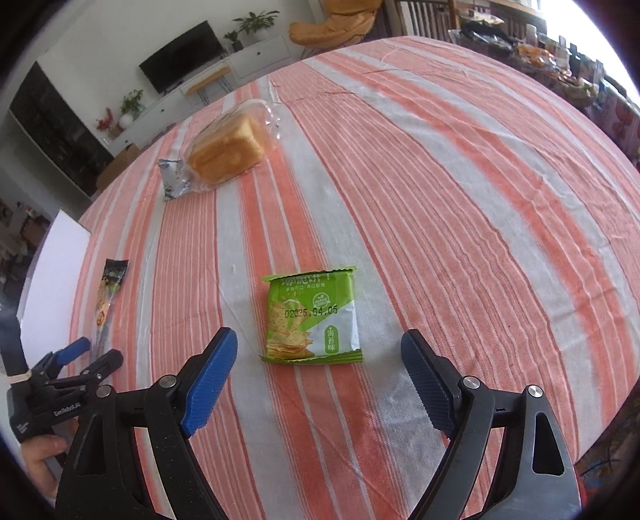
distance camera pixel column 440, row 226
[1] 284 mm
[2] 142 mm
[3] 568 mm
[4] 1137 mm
2
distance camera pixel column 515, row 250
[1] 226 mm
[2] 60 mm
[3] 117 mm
3
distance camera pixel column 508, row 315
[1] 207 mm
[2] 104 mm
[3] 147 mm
2
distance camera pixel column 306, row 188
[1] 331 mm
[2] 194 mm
2
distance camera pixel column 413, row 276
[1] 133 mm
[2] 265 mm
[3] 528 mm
1
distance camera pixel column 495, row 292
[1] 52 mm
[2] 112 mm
2
